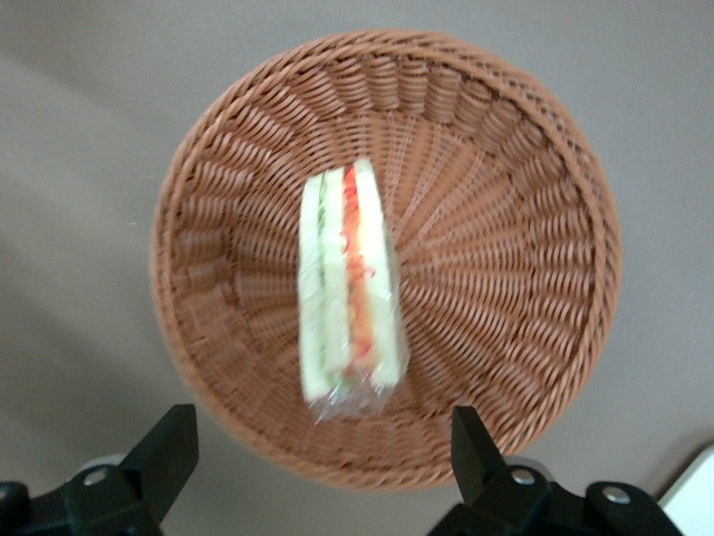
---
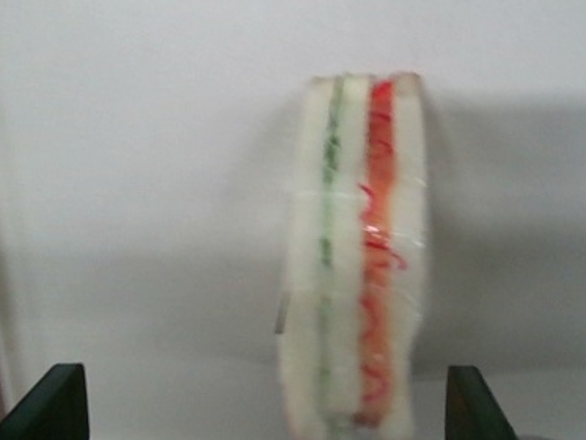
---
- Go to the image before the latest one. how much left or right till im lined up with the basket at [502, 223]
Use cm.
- 11.2 centimetres to the right
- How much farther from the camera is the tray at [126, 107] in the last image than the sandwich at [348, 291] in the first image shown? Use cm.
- 5.3 centimetres
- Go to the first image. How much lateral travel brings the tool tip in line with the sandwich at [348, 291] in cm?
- 0.7 centimetres to the right
